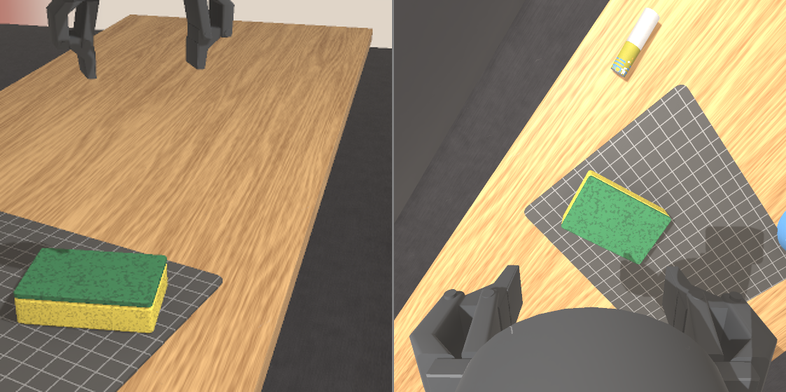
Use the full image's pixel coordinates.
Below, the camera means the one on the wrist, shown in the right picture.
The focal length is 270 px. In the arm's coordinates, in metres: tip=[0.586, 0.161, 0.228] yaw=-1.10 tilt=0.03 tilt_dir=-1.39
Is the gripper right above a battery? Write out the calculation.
Battery: at (635, 42)
Spot straight below the gripper: (588, 178)
Offset right in the picture ≈ 0.050 m
Offset up in the picture ≈ 0.140 m
Picture right, in the arm's axes = (cos(yaw), sin(yaw)) = (cos(-1.10), sin(-1.10)) = (0.454, -0.891)
Picture up, in the arm's axes = (-sin(yaw), cos(yaw)) = (0.891, 0.454)
Move = offset right × picture right + offset up × picture up = 0.050 × (0.454, -0.891) + 0.140 × (0.891, 0.454) = (0.147, 0.019) m
Target = tip + move = (0.586, 0.161) + (0.147, 0.019) = (0.733, 0.180) m
Length of the move = √(0.147² + 0.019²) = 0.148 m
Lined up (within 0.02 m)? 0.148 ≥ 0.02, so no
